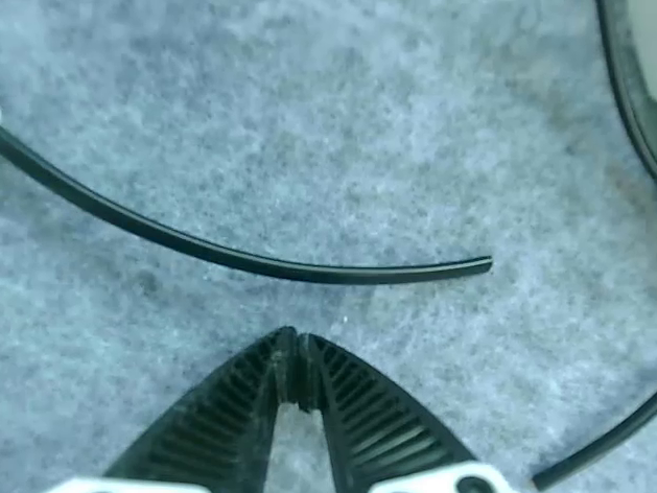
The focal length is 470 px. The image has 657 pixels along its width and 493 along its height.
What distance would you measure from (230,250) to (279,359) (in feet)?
0.100

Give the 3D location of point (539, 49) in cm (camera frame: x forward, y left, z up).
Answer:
(12.6, -5.7, 5.3)

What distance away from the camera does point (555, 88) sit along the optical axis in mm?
127

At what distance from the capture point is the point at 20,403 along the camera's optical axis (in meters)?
0.127

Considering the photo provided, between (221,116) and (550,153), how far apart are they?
89mm

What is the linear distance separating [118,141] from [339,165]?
5.7 cm

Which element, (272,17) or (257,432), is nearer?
(257,432)

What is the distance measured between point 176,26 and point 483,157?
0.287ft

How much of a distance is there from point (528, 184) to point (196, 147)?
8.9cm

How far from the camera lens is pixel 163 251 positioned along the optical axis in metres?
0.125

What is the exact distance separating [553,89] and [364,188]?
58mm

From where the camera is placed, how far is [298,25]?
0.124 meters

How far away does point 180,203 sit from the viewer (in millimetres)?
124

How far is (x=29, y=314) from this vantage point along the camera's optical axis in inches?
4.85

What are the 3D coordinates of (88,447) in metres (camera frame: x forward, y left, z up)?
(0.128, 0.064, -0.054)

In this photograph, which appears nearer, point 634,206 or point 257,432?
point 257,432

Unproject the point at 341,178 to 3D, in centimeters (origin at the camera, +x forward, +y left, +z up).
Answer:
(12.6, -0.3, 1.8)

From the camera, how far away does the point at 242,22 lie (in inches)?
4.85

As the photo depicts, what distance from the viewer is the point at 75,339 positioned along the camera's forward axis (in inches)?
4.89

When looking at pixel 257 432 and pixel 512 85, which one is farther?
pixel 512 85

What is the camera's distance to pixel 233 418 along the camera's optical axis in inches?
3.64
